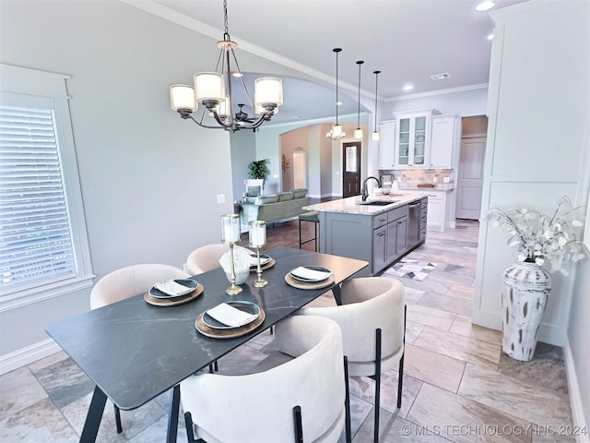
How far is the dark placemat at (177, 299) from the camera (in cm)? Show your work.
Opposite edges: (144, 300), (203, 290)
Real span: about 31.6 cm
Span in the image = sqrt((203 - 144)^2 + (300 - 290)^2) = 60 px
Focal length: about 310 px
Distance = focal length * real span / span in the image = 310 * 31.6 / 60 = 163.3 cm
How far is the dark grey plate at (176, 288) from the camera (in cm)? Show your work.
Opposite edges: (148, 291), (198, 284)
Real span: about 27.5 cm
Span in the image = sqrt((198 - 148)^2 + (291 - 284)^2) = 50 px
Distance = focal length * real span / span in the image = 310 * 27.5 / 50 = 170.5 cm
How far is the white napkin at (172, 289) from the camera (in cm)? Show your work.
Opposite edges: (154, 286), (194, 288)
Real span: about 22.6 cm
Span in the image = sqrt((194 - 154)^2 + (288 - 286)^2) = 40 px
Distance = focal length * real span / span in the image = 310 * 22.6 / 40 = 175.2 cm
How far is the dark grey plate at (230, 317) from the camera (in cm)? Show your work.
Opposite edges: (201, 319), (260, 311)
Real span: about 27.4 cm
Span in the image = sqrt((260 - 201)^2 + (319 - 311)^2) = 60 px
Distance = focal length * real span / span in the image = 310 * 27.4 / 60 = 141.6 cm
